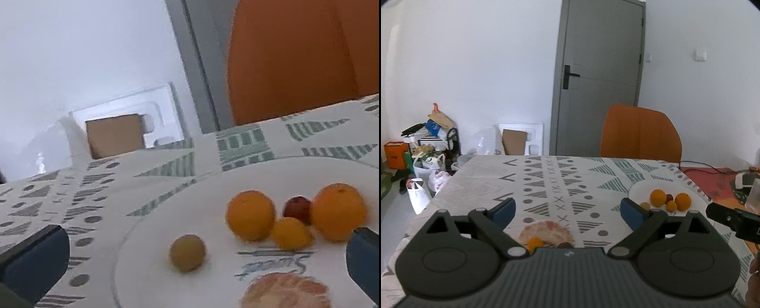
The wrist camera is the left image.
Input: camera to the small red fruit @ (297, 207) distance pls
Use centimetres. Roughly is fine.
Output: 32 centimetres
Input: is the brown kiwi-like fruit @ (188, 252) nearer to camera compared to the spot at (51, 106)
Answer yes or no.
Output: yes
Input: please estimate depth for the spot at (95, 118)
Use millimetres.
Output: 1835 millimetres
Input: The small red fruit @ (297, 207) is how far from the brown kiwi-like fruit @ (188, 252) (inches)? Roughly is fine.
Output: 3 inches
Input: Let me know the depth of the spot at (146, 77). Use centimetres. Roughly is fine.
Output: 178 centimetres
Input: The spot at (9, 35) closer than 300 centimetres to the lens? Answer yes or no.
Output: yes
